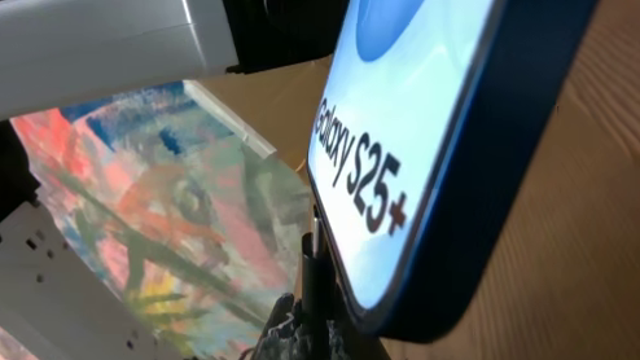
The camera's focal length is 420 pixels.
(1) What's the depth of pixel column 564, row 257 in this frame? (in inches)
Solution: It's 13.9 in away.
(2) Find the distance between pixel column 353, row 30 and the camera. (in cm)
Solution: The camera is 8.6 cm from pixel column 353, row 30.
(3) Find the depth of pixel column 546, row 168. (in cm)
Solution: I'd say 43.0 cm.
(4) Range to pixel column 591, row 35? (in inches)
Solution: The depth is 20.3 in.
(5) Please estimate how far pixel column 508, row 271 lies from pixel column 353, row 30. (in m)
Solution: 0.358 m
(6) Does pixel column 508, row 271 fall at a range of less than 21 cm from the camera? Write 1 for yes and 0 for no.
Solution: 0
